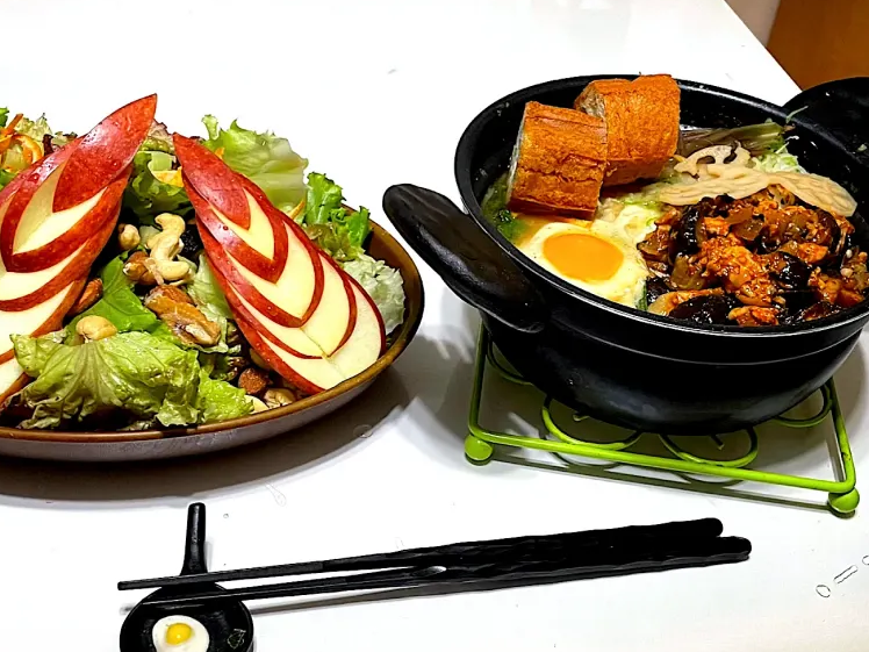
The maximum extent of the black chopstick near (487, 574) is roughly 22 cm.
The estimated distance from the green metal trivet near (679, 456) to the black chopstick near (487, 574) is 10 cm.
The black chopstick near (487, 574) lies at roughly 56 cm from the camera.
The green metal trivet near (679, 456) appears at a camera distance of 60 cm.
